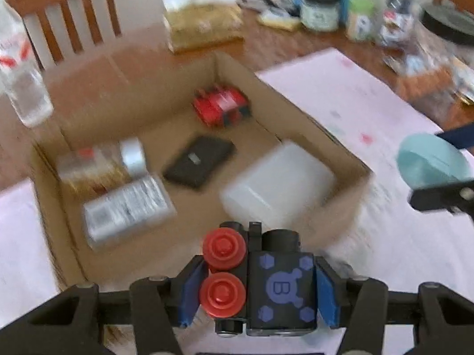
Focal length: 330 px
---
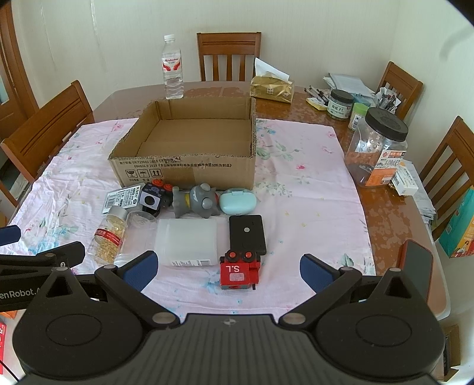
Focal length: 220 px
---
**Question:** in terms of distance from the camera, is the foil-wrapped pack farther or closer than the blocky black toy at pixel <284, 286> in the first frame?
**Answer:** farther

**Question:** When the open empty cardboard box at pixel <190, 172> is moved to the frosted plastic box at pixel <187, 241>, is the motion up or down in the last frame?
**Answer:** down

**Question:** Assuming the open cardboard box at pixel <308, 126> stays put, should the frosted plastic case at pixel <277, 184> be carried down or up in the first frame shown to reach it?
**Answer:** up

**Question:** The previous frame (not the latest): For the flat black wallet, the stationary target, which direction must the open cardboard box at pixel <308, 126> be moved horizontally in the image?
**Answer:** left

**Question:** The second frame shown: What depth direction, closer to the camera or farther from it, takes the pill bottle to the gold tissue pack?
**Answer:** farther

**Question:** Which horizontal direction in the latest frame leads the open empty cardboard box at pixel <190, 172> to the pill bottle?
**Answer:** left

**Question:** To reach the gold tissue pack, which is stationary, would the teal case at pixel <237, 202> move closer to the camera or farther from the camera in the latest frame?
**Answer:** farther

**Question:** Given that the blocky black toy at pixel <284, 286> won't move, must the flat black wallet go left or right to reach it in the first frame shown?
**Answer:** right

